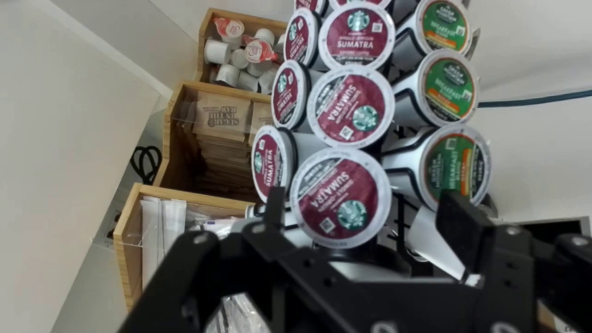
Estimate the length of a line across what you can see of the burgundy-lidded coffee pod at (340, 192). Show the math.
Real size ≈ 5.2 cm
Edges: (340, 148), (340, 249)
Size in pixels = 249 - 148 = 101 px
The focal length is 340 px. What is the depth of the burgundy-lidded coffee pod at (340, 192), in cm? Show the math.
Distance from the camera = focal length × real size / size in pixels = 340 × 5.2 / 101 = 17.5 cm
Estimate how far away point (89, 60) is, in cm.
40.4
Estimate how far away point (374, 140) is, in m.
0.19
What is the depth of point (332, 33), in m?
0.21
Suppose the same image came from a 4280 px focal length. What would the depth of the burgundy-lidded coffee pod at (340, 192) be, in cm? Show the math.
Distance from the camera = focal length × real size / size in pixels = 4280 × 5.2 / 101 = 220.4 cm
